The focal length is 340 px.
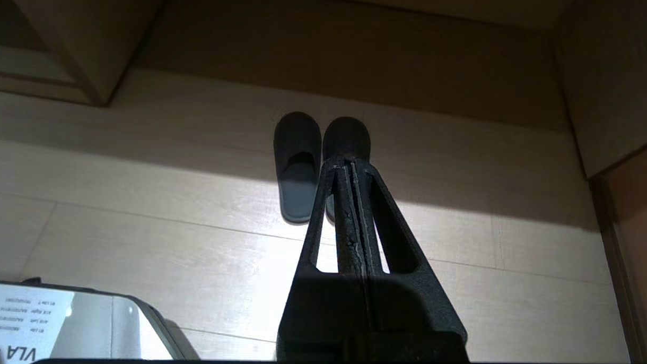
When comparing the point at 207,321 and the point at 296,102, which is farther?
the point at 296,102

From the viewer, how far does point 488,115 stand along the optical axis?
88.9 centimetres

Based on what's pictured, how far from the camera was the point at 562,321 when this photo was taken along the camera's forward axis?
0.675 metres

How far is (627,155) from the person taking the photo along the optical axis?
71.7 cm

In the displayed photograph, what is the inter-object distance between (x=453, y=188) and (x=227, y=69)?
2.102ft

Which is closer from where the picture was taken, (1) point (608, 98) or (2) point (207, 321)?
(2) point (207, 321)

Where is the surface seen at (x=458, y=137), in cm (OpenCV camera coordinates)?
(33.6, -11.2, 85.0)

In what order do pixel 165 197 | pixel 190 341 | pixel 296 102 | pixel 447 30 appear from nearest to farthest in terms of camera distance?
pixel 190 341 → pixel 165 197 → pixel 296 102 → pixel 447 30

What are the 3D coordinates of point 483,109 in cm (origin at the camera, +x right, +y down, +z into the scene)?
(42.1, -19.2, 89.6)

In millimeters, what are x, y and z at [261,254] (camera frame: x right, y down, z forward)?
(-125, 146, 685)

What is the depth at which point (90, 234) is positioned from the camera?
0.675 metres

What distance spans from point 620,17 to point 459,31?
0.376m

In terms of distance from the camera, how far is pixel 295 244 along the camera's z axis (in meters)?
0.698

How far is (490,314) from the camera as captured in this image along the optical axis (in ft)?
2.200

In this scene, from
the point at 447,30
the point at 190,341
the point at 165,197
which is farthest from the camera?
the point at 447,30

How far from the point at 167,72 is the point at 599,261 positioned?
1107 mm

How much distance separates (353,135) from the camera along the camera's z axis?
784mm

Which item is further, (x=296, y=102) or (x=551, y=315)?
(x=296, y=102)

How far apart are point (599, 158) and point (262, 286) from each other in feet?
2.667

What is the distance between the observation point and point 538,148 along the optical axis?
2.801 ft

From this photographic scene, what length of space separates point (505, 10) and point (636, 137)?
1.730ft

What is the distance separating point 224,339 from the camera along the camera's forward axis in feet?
2.013

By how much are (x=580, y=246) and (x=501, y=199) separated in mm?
192
